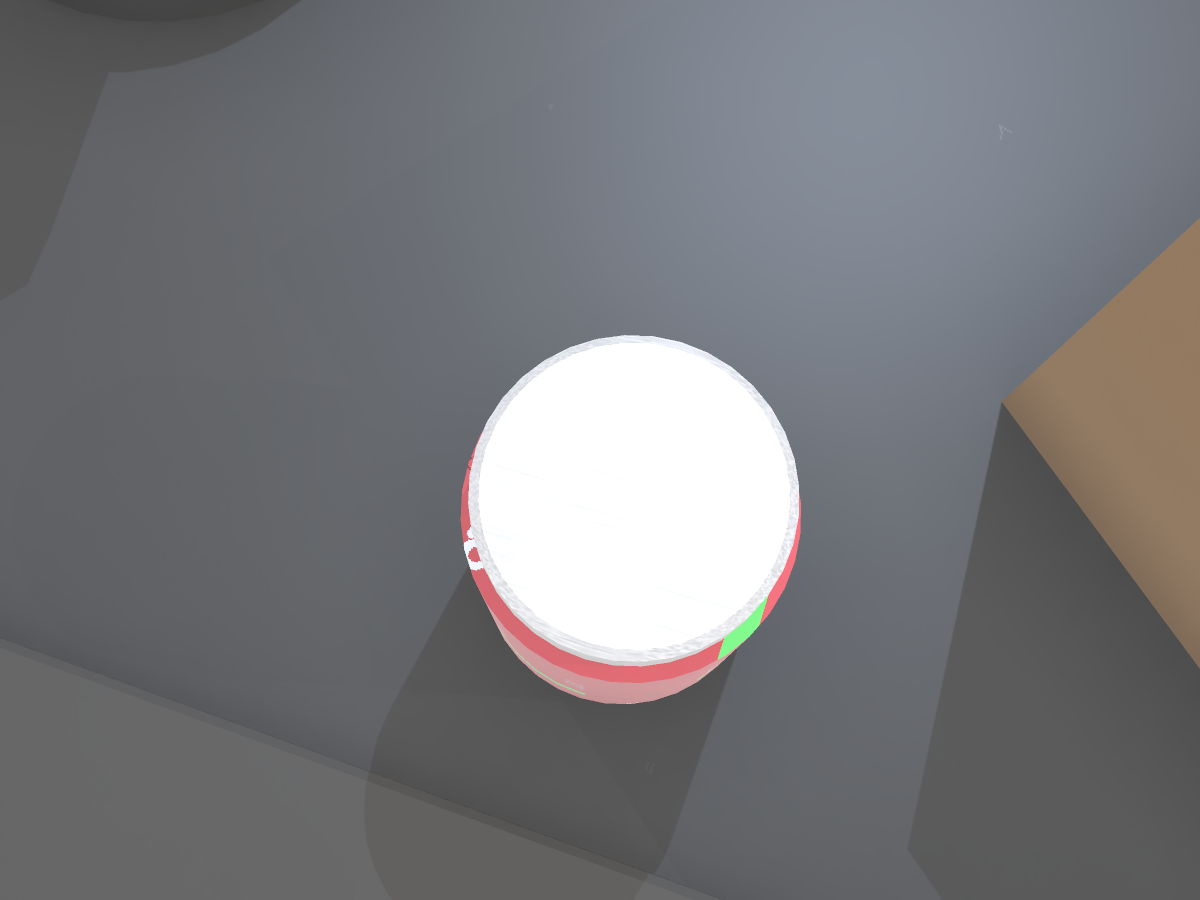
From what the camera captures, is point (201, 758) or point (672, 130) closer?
point (201, 758)

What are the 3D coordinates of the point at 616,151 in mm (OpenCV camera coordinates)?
(4, -75, 426)

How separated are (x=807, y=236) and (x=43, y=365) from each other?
0.626 ft

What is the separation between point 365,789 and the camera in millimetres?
383

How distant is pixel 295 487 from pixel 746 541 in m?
0.145

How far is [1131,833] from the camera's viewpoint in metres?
0.395

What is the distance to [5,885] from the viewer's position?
37.8cm

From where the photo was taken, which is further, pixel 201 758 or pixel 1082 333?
pixel 201 758

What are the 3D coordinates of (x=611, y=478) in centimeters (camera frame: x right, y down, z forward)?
(0.2, 0.5, 30.5)

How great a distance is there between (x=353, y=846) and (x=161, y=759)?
4.8 cm

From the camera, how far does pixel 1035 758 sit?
398mm

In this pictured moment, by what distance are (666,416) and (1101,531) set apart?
14.9 centimetres

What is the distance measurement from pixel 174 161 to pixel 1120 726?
26.9 centimetres

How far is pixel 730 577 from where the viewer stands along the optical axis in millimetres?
301

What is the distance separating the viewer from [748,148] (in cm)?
42.7

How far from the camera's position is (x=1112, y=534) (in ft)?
1.317

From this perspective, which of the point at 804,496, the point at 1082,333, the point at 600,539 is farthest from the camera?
the point at 804,496

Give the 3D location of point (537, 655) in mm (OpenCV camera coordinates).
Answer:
(-12, 39, 321)

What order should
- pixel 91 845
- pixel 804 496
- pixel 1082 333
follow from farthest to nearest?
pixel 804 496
pixel 91 845
pixel 1082 333

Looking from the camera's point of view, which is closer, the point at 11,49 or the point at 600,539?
the point at 600,539

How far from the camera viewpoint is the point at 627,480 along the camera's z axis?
1.000 feet

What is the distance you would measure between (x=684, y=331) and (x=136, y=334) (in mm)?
135

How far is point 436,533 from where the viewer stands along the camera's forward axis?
1.334 feet
